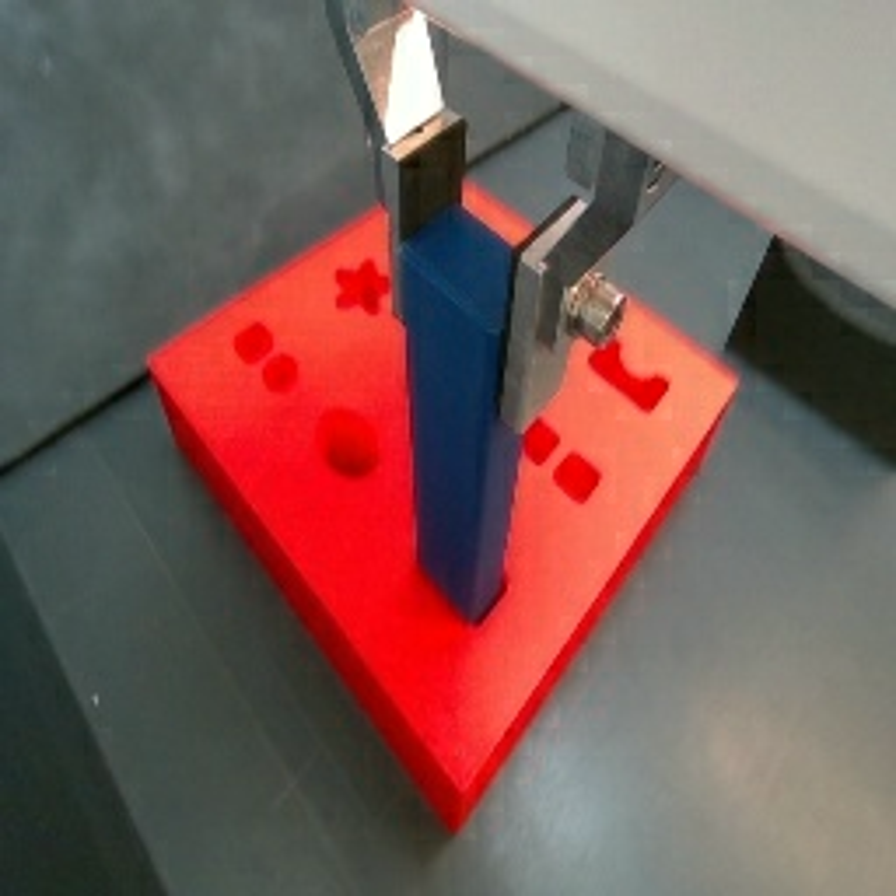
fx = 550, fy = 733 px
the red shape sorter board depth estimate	279 millimeters
